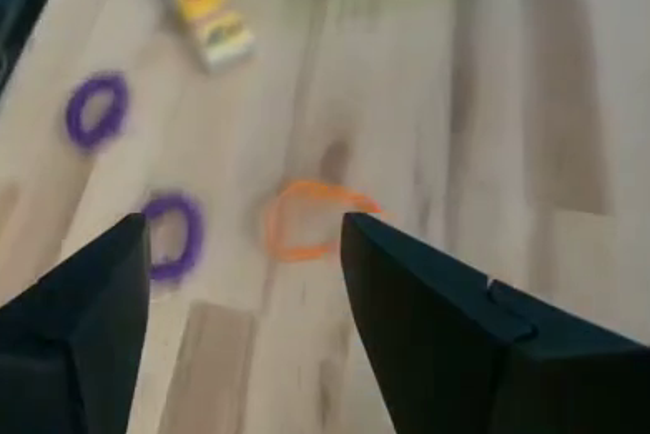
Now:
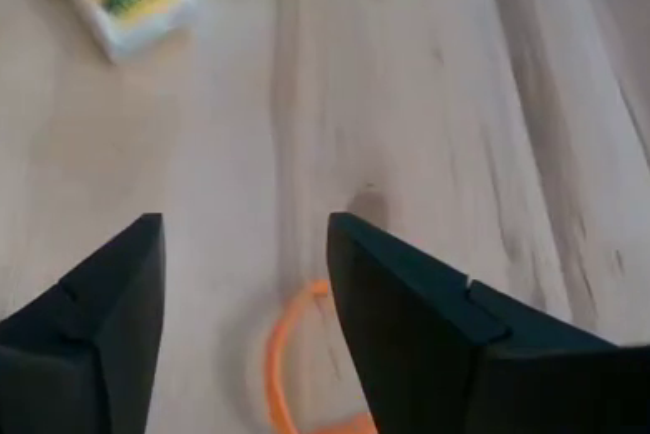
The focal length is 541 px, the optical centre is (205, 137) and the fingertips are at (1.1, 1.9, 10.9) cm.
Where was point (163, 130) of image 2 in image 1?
[232, 108]
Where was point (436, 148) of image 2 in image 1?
[386, 122]
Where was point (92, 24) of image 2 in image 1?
[200, 52]
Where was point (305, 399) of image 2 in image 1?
[286, 236]
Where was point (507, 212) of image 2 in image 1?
[422, 157]
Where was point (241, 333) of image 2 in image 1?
[257, 207]
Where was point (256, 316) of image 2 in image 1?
[266, 199]
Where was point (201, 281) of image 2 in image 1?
[240, 181]
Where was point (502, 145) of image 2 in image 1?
[430, 121]
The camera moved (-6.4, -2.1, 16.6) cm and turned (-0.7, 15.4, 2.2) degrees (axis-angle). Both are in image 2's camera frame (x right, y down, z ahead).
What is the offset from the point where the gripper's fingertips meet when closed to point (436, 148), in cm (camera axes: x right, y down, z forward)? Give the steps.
In image 1: (386, 122)
Lens distortion: small
Corrected for the turn = (386, 122) rotated by (0.7, -15.4, -2.2) degrees = (234, 112)
Shift in x = 234 - 436 = -202 px
Pixels from centre = 234 - 205 = 29 px
Depth = (focal length * move right - pixels from centre * move ahead) / shift = (541 * (-6.4) - 29 * 16.6) / (-202) = (-3462.4 - 481.4) / (-202) = -3943.8 / (-202) = 19.5 cm
Right of the camera = (x - centre x) * depth / focal length = (436 - 205) * 19.5 / 541 = 8.3 cm
Down from the camera = (y - centre y) * depth / focal length = (148 - 137) * 19.5 / 541 = 0.4 cm
Offset = (right, down, depth) - fingertips = (8.3, 0.4, 19.5) - (1.1, 1.9, 10.9) = (7.2, -1.5, 8.6) cm
If I closed now, would that point be between the fingertips? no
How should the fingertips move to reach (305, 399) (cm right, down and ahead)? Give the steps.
In image 1: (286, 236)
Lens distortion: small
Corrected for the turn = (286, 236) rotated by (0.7, -15.4, -2.2) degrees = (143, 228)
Shift in y = 228 - 399 = -171 px
Pixels from centre = 228 - 137 = 91 px
Depth = (focal length * move down - pixels from centre * move ahead) / shift = (541 * (-2.1) - 91 * 16.6) / (-171) = (-1136.1 - 1510.6) / (-171) = -2646.7 / (-171) = 15.5 cm
Right of the camera = (x - centre x) * depth / focal length = (305 - 205) * 15.5 / 541 = 2.9 cm
Down from the camera = (y - centre y) * depth / focal length = (399 - 137) * 15.5 / 541 = 7.5 cm
Offset = (right, down, depth) - fingertips = (2.9, 7.5, 15.5) - (1.1, 1.9, 10.9) = (1.8, 5.6, 4.6) cm
If I closed now, would that point be between the fingertips? no
